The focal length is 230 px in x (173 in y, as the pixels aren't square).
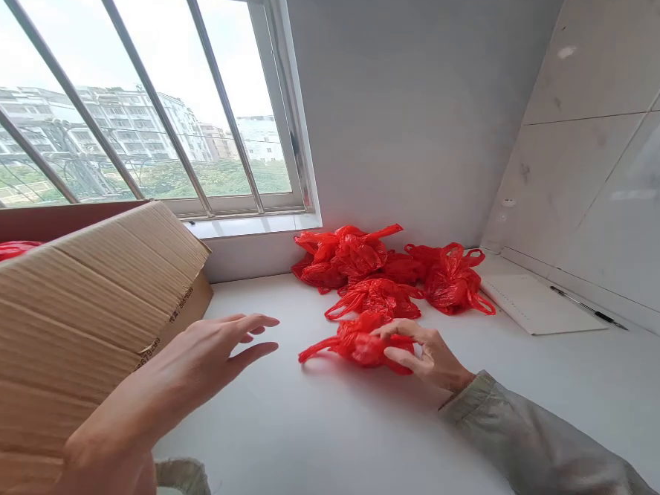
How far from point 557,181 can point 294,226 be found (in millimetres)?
676

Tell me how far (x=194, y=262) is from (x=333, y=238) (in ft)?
0.88

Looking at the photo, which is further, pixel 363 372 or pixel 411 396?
pixel 363 372

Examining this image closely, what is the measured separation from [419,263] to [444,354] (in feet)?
1.03

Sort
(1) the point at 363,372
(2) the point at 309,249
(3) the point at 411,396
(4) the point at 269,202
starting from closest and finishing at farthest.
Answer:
(3) the point at 411,396
(1) the point at 363,372
(2) the point at 309,249
(4) the point at 269,202

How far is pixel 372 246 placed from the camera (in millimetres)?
504

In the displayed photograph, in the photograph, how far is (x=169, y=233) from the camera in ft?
1.43

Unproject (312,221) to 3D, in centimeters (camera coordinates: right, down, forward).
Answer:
(-4.5, -9.9, 68.8)

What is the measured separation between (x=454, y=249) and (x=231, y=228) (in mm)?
619

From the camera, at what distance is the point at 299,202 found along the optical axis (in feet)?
2.56

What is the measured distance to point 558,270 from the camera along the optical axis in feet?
1.64

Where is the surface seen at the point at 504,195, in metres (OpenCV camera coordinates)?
(0.476, -0.192, 0.576)

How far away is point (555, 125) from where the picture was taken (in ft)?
1.43

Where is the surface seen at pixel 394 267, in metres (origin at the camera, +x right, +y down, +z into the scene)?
(0.148, 0.062, 0.518)

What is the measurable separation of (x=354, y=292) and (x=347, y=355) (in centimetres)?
18.6

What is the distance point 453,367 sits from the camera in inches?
9.94

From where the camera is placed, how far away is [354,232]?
0.52 meters

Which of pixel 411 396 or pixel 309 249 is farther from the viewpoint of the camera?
pixel 309 249

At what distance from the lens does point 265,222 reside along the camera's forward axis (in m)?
0.74

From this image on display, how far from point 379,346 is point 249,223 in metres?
0.60

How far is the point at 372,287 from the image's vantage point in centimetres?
46.6

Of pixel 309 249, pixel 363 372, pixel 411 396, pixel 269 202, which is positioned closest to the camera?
pixel 411 396
